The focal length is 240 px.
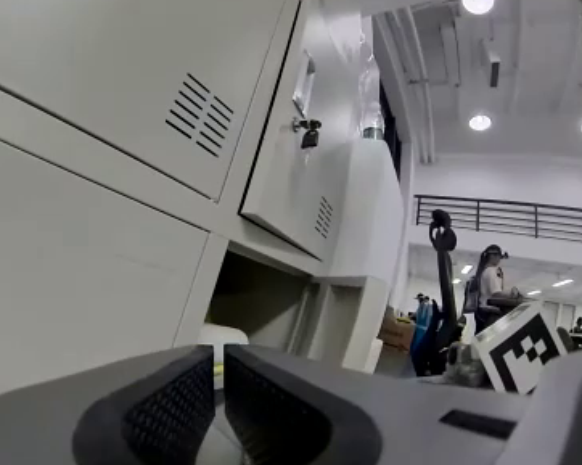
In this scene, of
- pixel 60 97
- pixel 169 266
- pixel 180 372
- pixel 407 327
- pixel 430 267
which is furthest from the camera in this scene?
pixel 430 267

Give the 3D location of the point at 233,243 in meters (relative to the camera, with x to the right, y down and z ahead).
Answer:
(-0.064, 0.013, 0.271)

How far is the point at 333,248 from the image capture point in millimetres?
528

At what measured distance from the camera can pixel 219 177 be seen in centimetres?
23.6

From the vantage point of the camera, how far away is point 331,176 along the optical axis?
0.465 metres

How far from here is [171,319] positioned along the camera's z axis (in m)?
0.203

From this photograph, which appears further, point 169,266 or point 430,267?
point 430,267

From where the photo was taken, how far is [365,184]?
571mm

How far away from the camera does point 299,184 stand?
34.9 centimetres

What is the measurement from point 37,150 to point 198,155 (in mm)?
138

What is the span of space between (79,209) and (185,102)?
13.5 centimetres

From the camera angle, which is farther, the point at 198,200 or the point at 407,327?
the point at 407,327

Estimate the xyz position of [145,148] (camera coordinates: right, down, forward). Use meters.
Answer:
(-0.113, -0.068, 0.163)

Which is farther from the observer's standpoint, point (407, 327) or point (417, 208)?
point (417, 208)

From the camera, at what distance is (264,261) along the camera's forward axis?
1.116ft

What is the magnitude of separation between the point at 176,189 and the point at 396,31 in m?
5.069

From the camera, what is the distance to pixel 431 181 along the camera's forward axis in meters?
6.266

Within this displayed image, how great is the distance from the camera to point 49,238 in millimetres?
108

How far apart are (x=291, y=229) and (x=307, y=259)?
0.097 meters

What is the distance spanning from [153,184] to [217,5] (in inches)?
8.84

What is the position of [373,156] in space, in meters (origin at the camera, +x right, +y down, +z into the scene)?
(0.204, -0.178, 0.585)

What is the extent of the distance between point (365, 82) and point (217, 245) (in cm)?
90.2

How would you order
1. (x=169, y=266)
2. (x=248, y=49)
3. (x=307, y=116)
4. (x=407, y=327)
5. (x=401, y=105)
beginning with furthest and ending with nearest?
1. (x=401, y=105)
2. (x=407, y=327)
3. (x=307, y=116)
4. (x=248, y=49)
5. (x=169, y=266)
